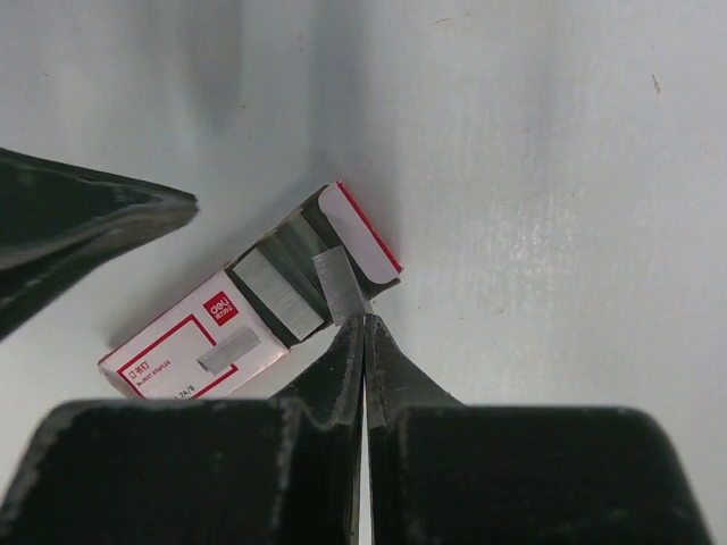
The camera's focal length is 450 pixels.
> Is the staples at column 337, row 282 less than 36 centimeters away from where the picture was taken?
Yes.
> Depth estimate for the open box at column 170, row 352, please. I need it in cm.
17.1 centimeters.
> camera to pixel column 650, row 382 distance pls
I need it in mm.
165 millimeters.
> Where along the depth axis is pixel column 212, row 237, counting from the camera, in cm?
16.8 centimeters.
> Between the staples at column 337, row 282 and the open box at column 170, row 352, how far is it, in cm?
7.3 centimeters.
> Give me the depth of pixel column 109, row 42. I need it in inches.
6.0 inches.
